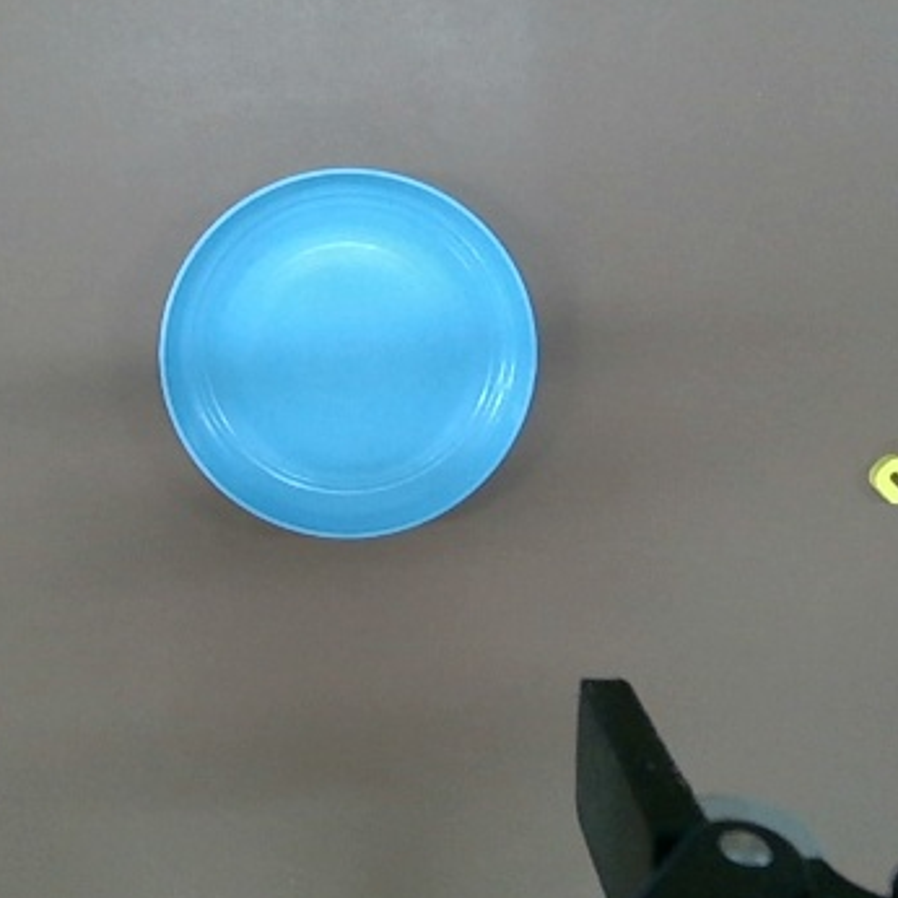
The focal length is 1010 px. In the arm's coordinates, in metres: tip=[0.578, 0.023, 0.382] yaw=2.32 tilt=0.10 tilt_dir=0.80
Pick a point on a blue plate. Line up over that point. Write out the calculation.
Blue plate: at (349, 325)
Going straight down, the gripper lands at: (324, 305)
Offset right in the picture ≈ 0.012 m
Offset up in the picture ≈ -0.012 m
Picture right, in the arm's axes = (cos(yaw), sin(yaw)) = (cos(2.32), sin(2.32)) = (-0.681, 0.732)
Picture up, in the arm's axes = (-sin(yaw), cos(yaw)) = (-0.732, -0.681)
Move = offset right · picture right + offset up · picture up = 0.012 · (-0.681, 0.732) + (-0.012) · (-0.732, -0.681) = (0.001, 0.017) m
Target = tip + move = (0.578, 0.023) + (0.001, 0.017) = (0.579, 0.040) m
Length of the move = √(0.001² + 0.017²) = 0.017 m
Lined up before the move (within 0.02 m)? 0.017 < 0.02, so yes
